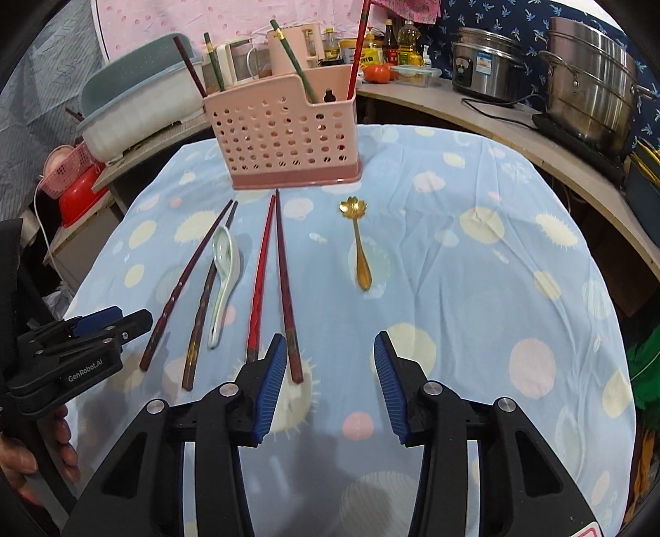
> Which is the closer of the two, the spot at pixel (413, 286) or the spot at pixel (420, 145)?
the spot at pixel (413, 286)
> What's the camera depth reading for the spot at pixel (302, 163)? (Unit: centimetres) No need to be exact.
29 cm
> The spot at pixel (338, 143) or the spot at pixel (390, 466), farther from camera?
the spot at pixel (338, 143)
> Determine whether the spot at pixel (379, 81) is located at a distance greater than 50 cm from the camera. Return a boolean.
true
> Where along the depth axis is the spot at pixel (252, 330), counting from the camera? (Unit: centimetres) No need to be exact.
19 cm
> Give an estimate of the distance between the spot at pixel (252, 330) and the spot at pixel (420, 145). (Unit: centimetres) No need to be exact.
36 cm
> If I drew a straight line from the spot at pixel (379, 81) to the spot at pixel (338, 143), how long would it be? (Unit: centimetres) No need to be exact.
66 cm
> How far from the spot at pixel (302, 163) is the spot at pixel (390, 466)? (Unit: centimetres) No need to be exact.
32 cm
